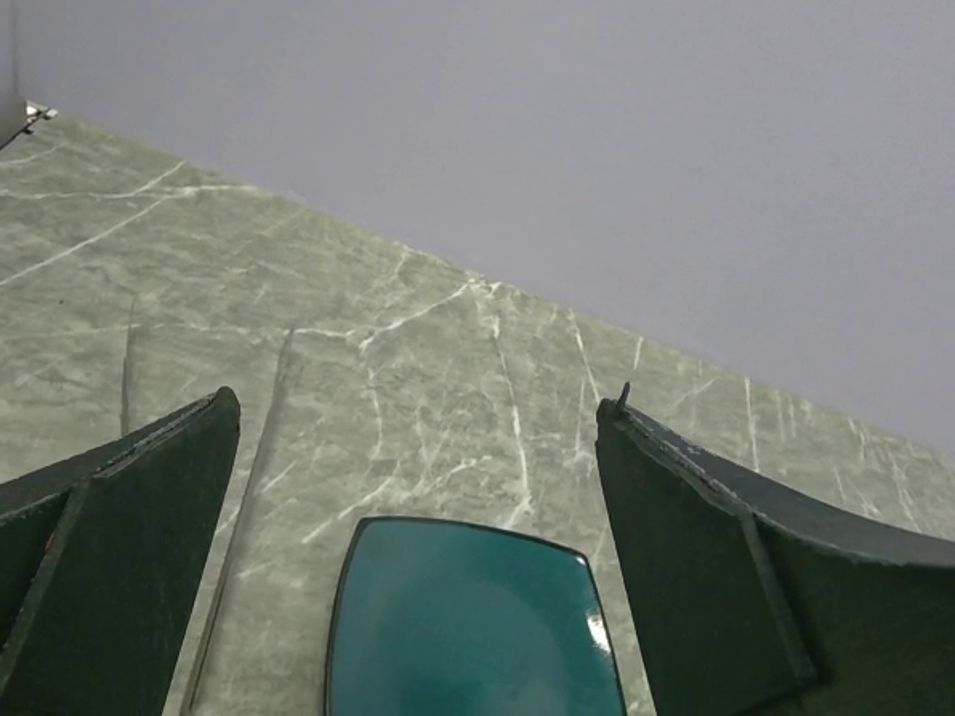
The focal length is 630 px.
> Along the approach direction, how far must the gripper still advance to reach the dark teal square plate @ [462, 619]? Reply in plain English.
To be level with the dark teal square plate, the gripper must still advance 2.8 cm.
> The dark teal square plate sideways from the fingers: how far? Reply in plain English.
Relative to the jaws, the side-to-side position of the dark teal square plate is 1.9 cm right.
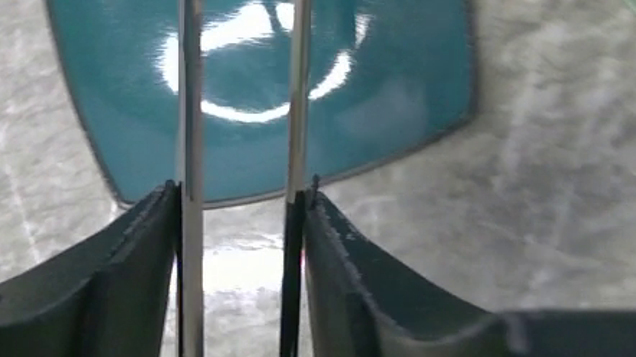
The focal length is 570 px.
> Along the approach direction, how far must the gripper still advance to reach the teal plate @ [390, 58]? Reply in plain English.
To be level with the teal plate, the gripper must still advance 9.6 cm.
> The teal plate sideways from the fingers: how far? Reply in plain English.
Relative to the jaws, the side-to-side position of the teal plate is 5.9 cm right.
